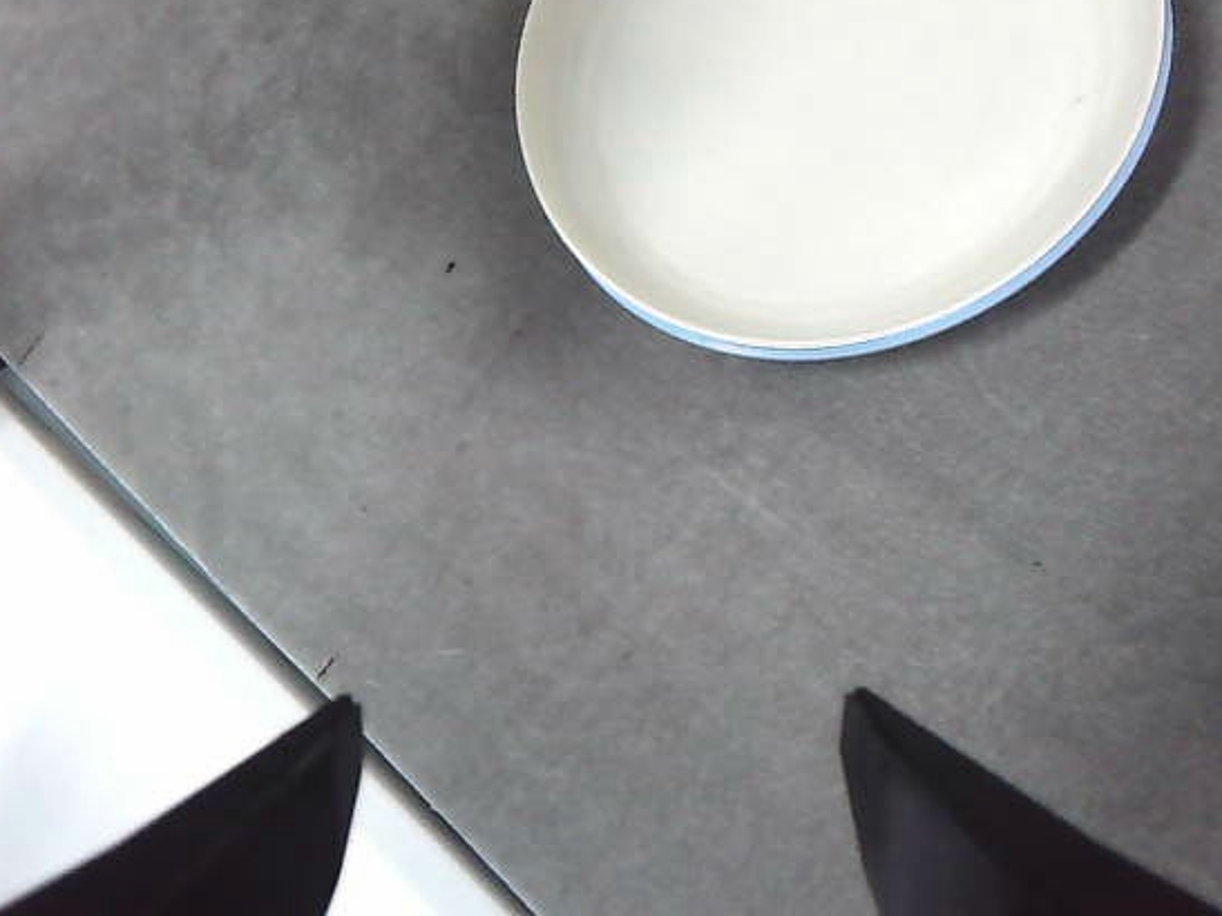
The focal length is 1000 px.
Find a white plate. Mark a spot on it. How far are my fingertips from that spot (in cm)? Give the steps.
Where the fingertips would meet: pixel (606, 725), depth ≈ 12.3 cm
White plate: pixel (836, 130), depth ≈ 34.1 cm
Forward = object depth − fingertip depth = 34.1 − 12.3 = 21.8 cm
Right of the fingertips ≈ 7.9 cm
Down from the fingertips ≈ -14.9 cm
Straight-line distance = √(forward² + right² + down²) = √(21.8² + 7.9² + (-14.9)²) = 27.6 cm
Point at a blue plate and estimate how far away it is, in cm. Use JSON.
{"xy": [917, 329], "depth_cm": 30.6}
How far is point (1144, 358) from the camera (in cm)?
29.6
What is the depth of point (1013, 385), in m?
0.306
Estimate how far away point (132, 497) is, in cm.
41.8
